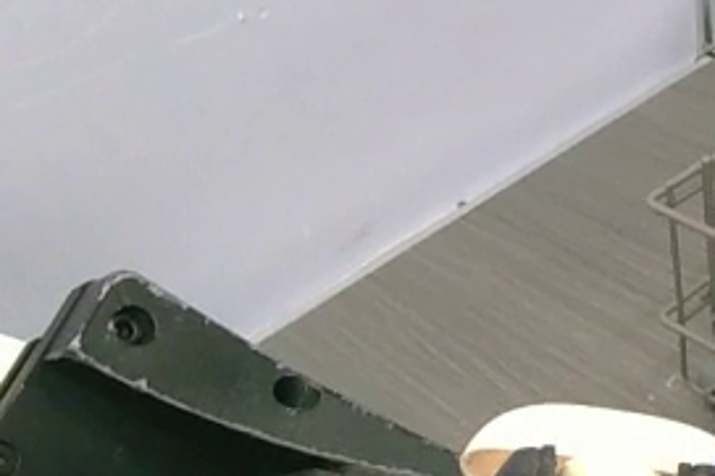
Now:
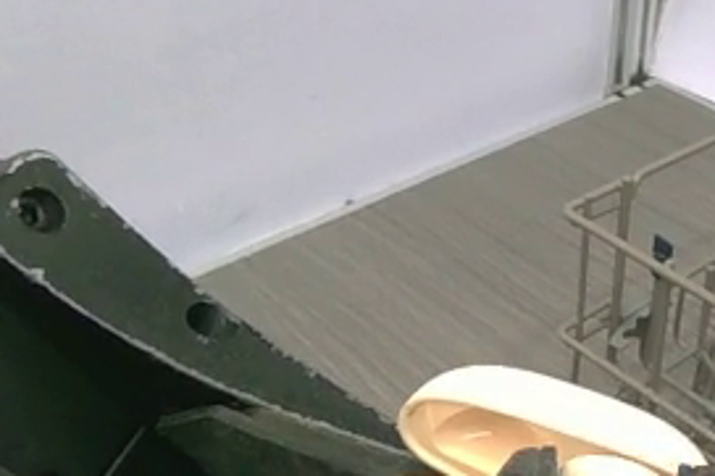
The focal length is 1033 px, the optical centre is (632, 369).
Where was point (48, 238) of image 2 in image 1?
[145, 348]
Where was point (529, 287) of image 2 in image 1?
[637, 267]
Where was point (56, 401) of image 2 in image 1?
out of view
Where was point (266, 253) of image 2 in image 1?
[388, 267]
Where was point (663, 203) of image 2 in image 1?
out of view
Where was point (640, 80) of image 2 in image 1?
out of view
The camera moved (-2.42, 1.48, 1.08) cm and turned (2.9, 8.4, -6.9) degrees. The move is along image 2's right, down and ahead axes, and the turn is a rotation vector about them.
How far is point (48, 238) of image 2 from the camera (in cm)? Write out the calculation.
Match in image 1: (145, 348)
Lens distortion: small
Corrected for the turn = (145, 348) rotated by (-2.9, -8.4, 6.9) degrees = (-51, 328)
Disparity in x = -51 - 48 = -99 px
Pixels from centre = -51 - 632 = -683 px
Depth = (focal length * move right - pixels from centre * move ahead) / disparity = (1033 * (-2.42) - (-683) * 1.08) / (-99) = (-2499.86 - (-737.64)) / (-99) = -1762.22 / (-99) = 17.8 cm
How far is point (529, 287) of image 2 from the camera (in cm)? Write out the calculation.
Match in image 1: (637, 267)
Lens distortion: small
Corrected for the turn = (637, 267) rotated by (-2.9, -8.4, 6.9) degrees = (494, 311)
Disparity in x = 494 - 529 = -35 px
Pixels from centre = 494 - 632 = -138 px
Depth = (focal length * move right - pixels from centre * move ahead) / disparity = (1033 * (-2.42) - (-138) * 1.08) / (-35) = (-2499.86 - (-149.04)) / (-35) = -2350.82 / (-35) = 67.2 cm
